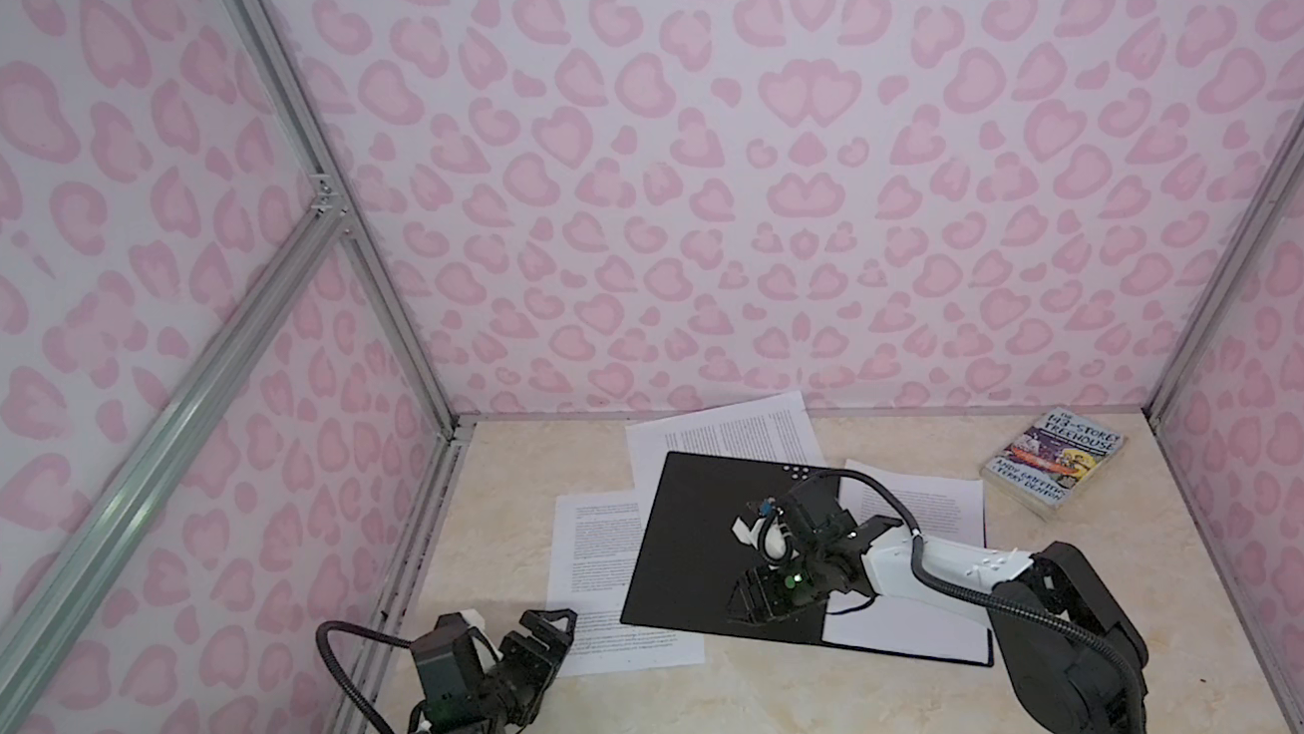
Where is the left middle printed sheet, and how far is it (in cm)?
(618, 519), 110.1 cm
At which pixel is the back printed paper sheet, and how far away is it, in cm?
(779, 426), 122.1 cm
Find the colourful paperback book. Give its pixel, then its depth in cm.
(1047, 463), 113.9 cm
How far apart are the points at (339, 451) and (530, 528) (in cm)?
26.9
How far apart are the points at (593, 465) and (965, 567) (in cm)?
71.8
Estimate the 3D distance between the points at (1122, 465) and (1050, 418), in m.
0.129
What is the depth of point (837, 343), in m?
1.169
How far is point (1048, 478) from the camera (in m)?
1.116
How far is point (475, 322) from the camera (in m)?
1.131
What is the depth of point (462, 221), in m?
0.999
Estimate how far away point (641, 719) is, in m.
0.908
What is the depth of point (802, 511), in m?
0.825
